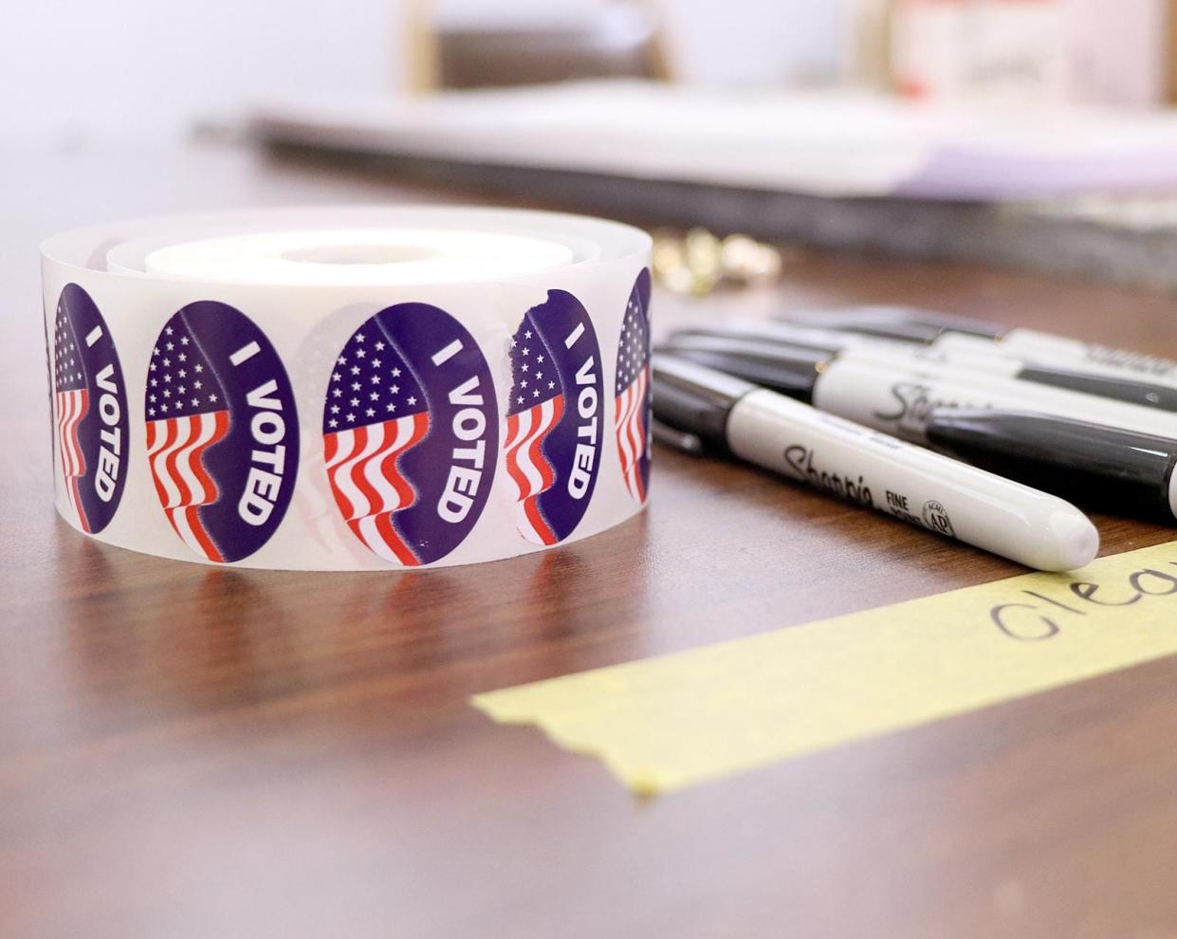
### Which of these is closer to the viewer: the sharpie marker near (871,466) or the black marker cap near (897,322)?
sharpie marker

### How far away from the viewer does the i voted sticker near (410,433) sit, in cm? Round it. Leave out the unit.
36

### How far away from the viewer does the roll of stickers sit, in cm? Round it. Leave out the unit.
36

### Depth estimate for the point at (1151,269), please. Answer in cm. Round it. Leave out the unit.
67

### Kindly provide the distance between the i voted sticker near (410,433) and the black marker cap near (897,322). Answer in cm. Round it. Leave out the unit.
17

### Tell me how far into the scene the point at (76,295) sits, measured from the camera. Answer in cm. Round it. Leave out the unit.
38

